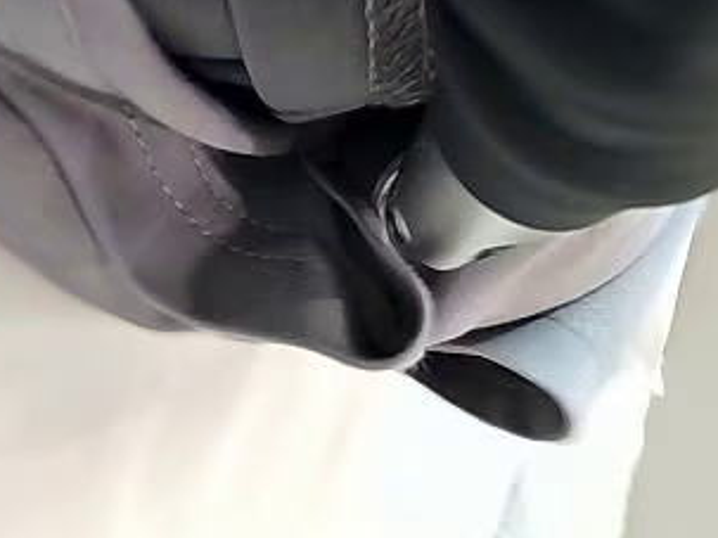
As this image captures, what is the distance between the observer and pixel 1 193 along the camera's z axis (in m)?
0.11

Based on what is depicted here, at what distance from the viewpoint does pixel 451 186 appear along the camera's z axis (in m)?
0.10

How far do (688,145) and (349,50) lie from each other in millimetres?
39

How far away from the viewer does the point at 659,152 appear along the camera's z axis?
8.1 cm

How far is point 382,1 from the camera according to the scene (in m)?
0.08

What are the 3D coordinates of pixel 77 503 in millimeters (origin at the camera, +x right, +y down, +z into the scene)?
(-58, 48, 156)

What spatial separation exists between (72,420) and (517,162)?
106 mm

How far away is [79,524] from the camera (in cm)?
15.8

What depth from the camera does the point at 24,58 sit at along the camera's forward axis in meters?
0.09

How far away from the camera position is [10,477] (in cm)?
14.2

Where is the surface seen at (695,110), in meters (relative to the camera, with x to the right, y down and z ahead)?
(0.033, -0.016, 0.073)

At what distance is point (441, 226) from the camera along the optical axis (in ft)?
0.35

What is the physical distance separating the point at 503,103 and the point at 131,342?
0.10 metres

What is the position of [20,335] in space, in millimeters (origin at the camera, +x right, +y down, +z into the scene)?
(-62, 12, 137)

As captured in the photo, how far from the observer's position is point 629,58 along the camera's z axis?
0.07 meters
